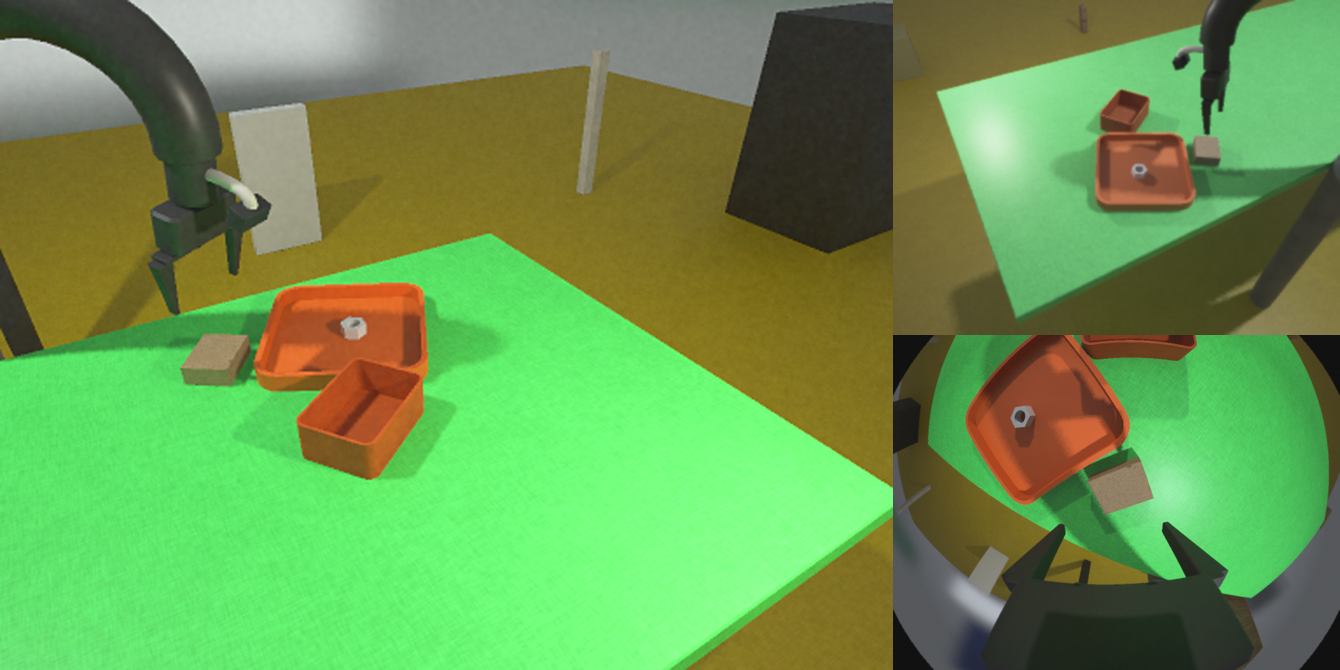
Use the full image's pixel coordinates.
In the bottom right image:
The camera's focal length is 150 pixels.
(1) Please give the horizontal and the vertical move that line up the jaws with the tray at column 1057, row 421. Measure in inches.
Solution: left: 3.2 / up: 4.8
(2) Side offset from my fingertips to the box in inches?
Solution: right: 0.4
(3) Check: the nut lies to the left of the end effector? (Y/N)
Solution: Y
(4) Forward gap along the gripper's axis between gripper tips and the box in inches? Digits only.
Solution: 3.1
